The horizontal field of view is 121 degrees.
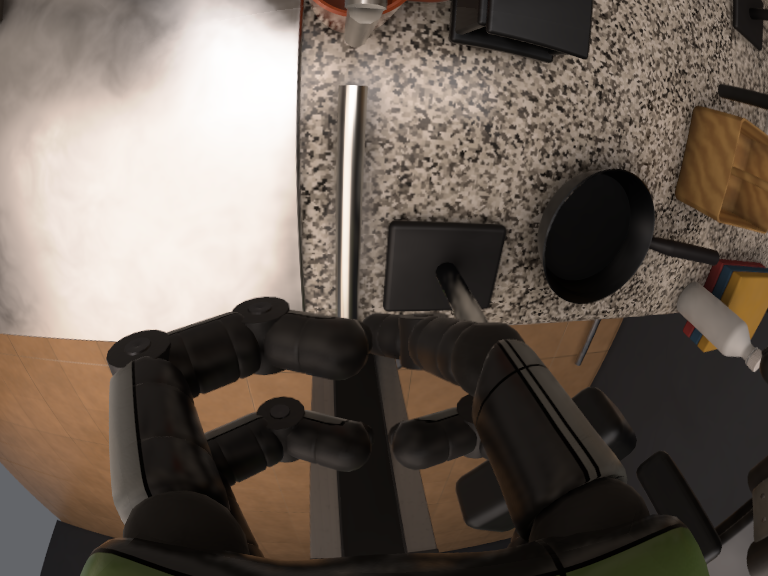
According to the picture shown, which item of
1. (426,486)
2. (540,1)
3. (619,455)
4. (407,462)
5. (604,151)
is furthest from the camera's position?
(426,486)

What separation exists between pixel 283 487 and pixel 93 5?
262.9cm

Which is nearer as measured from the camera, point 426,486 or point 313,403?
point 313,403

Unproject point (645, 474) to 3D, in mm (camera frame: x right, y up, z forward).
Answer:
(114, -81, 115)

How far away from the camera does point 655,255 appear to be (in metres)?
0.401

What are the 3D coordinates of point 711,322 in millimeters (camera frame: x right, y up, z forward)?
(484, -51, 380)

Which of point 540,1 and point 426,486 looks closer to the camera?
point 540,1

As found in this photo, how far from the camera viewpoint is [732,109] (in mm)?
293

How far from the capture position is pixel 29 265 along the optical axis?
0.290m

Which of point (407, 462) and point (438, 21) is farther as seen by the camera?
point (438, 21)

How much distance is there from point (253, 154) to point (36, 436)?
10.949 feet

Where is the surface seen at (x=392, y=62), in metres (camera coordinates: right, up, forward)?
(0.007, 0.188, 0.262)

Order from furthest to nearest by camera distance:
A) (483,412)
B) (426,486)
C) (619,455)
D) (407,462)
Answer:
1. (426,486)
2. (619,455)
3. (407,462)
4. (483,412)

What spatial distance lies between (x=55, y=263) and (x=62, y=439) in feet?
9.158

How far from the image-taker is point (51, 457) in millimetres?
1924

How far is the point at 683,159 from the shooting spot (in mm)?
327

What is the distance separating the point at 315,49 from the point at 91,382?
218.1 cm

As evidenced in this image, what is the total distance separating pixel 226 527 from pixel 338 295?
12.37 inches

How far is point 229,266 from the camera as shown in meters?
0.334

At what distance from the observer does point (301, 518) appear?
2492mm

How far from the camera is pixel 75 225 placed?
282mm

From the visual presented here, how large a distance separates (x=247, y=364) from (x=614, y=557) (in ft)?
0.274

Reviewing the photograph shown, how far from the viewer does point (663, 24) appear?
9.49 inches
